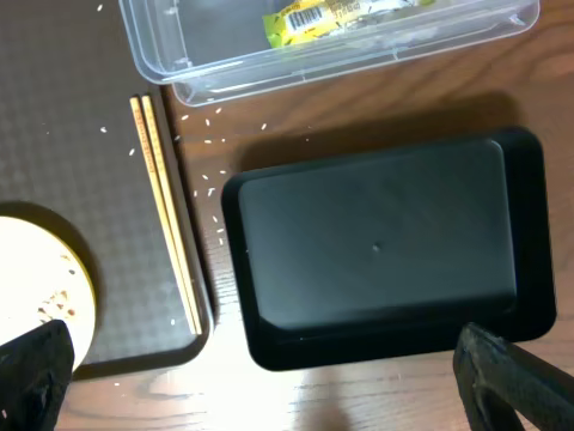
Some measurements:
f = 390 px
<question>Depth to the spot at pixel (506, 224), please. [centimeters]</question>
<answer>37</answer>
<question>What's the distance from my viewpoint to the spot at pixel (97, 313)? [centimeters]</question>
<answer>39</answer>
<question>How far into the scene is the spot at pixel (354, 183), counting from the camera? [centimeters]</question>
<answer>37</answer>
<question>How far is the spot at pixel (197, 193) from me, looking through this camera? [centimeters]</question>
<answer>37</answer>
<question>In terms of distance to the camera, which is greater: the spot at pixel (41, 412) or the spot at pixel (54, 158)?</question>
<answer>spot at pixel (54, 158)</answer>
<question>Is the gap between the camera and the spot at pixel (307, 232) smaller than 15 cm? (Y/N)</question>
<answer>N</answer>
